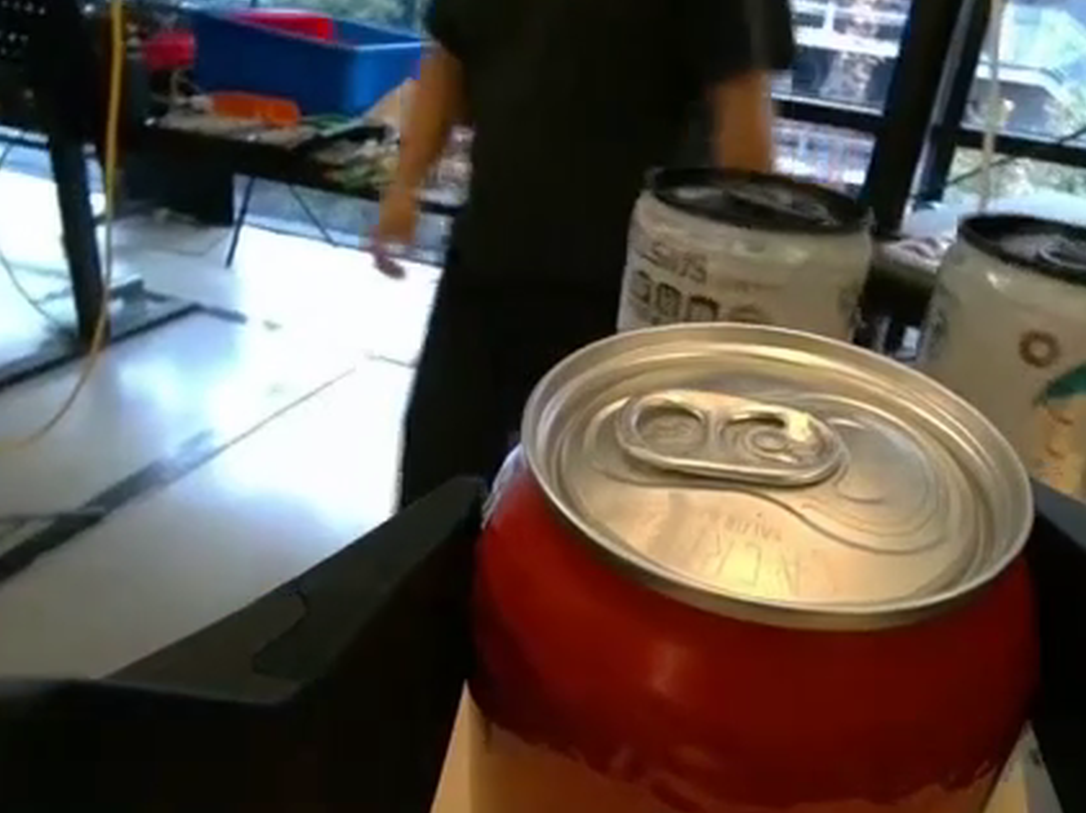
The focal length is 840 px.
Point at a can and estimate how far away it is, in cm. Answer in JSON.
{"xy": [757, 605], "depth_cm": 7.1}
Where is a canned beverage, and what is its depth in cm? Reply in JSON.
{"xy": [1071, 308], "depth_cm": 17.1}
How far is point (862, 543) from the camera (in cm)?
7.9
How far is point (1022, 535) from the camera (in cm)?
7.9
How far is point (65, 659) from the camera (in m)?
1.441
